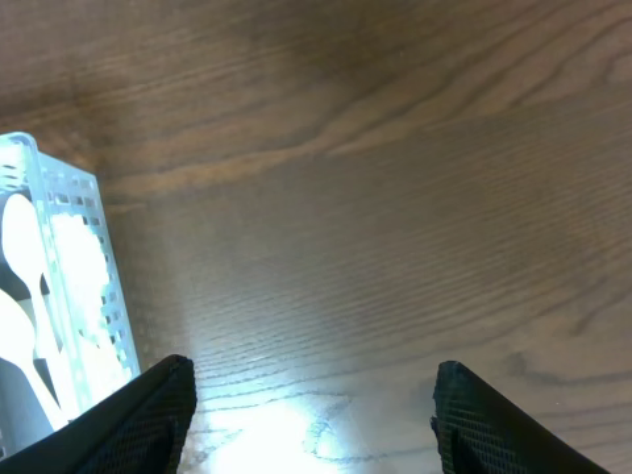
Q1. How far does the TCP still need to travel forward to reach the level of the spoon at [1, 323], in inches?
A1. Approx. 6.8in

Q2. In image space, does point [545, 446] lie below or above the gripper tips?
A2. Below

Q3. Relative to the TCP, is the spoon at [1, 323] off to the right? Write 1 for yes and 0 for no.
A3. 0

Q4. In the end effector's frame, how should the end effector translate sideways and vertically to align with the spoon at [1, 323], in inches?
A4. Left by 8.6in, down by 4.3in

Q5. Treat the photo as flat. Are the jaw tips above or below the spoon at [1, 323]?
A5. Below

